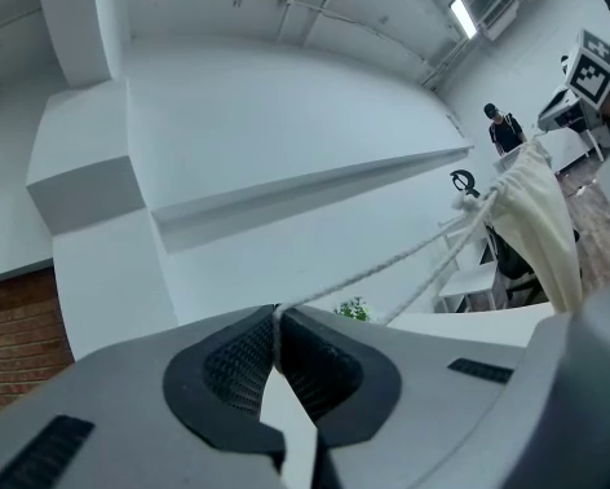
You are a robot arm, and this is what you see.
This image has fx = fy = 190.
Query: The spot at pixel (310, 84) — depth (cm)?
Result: Approx. 126.6 centimeters.
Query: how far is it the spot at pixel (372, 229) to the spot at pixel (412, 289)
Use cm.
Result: Approx. 52.0 centimeters.
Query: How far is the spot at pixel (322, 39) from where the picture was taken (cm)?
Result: Approx. 147.4 centimeters.
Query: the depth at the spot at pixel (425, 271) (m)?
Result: Approx. 1.468 meters.
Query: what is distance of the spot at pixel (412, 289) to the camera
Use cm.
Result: Approx. 134.7 centimeters.
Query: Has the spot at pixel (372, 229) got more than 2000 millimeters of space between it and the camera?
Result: No.
